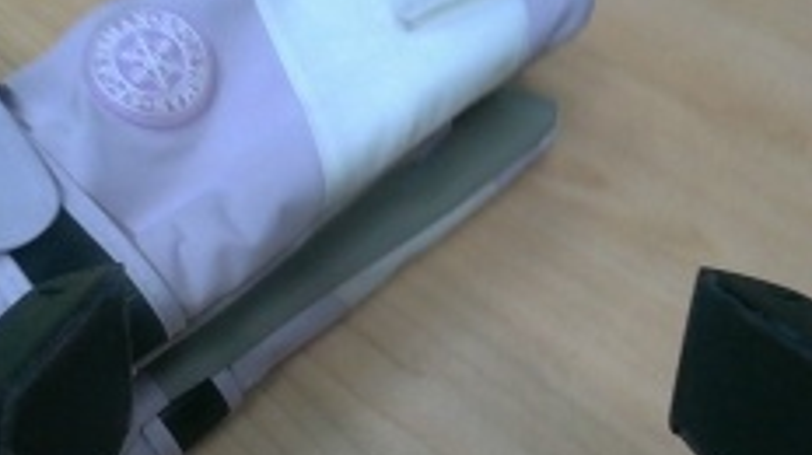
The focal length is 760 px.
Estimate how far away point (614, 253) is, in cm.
23.4
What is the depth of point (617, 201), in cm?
24.5
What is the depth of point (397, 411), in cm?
20.6
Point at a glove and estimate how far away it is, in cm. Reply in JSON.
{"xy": [239, 92], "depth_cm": 17.5}
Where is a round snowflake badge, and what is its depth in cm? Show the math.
Position in the image: (152, 64)
Opposite edges: (89, 68), (211, 68)
Apparent size = 211 - 89 = 122 px
Physical size ~ 2.7 cm
Distance from the camera = focal length * physical size / apparent size = 760 * 2.7 / 122 = 16.8 cm
